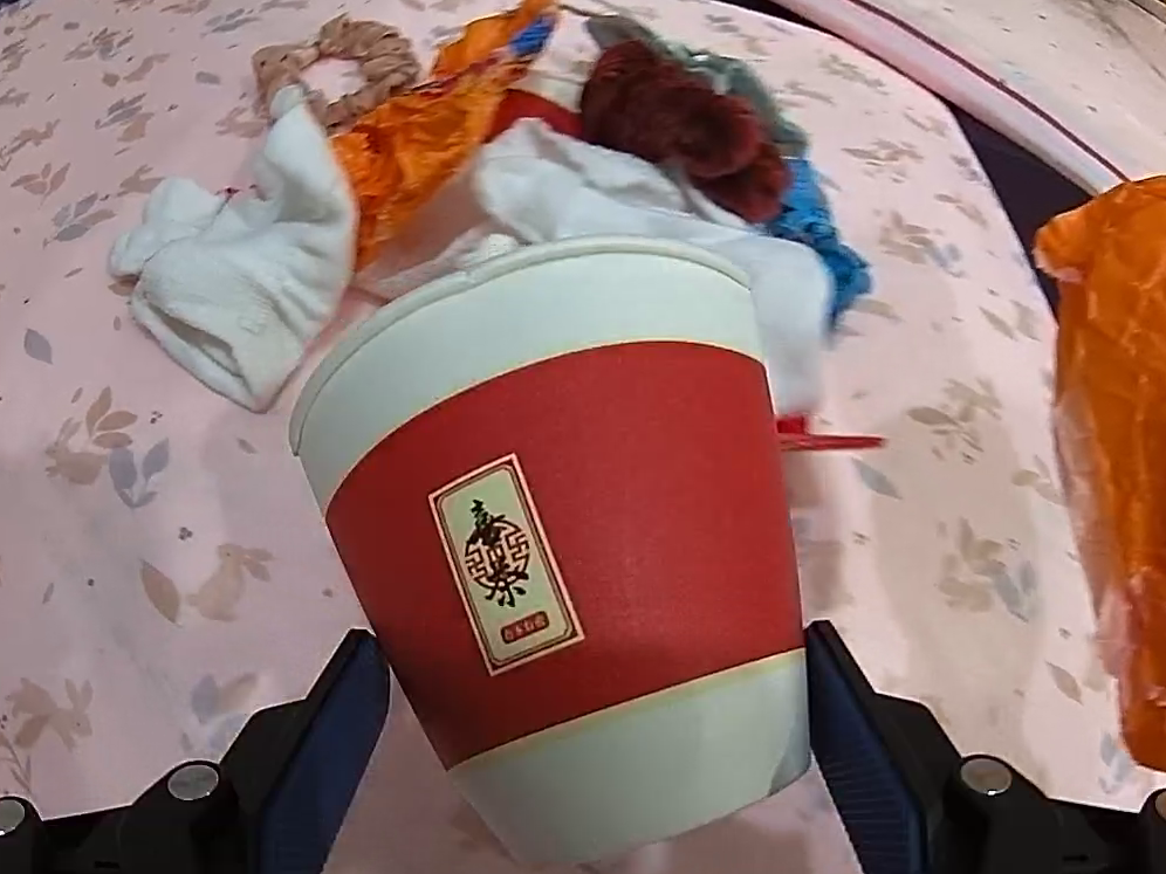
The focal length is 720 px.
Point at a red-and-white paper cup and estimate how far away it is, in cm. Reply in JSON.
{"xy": [571, 539], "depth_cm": 9.5}
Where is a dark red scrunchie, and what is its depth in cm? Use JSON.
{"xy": [677, 118], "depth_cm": 20.7}
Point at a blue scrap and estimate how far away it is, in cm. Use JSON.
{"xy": [817, 224], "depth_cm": 25.6}
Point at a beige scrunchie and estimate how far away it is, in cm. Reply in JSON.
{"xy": [349, 60], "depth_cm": 28.5}
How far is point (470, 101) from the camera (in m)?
0.18
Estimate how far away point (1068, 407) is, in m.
0.13
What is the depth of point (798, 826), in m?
0.17
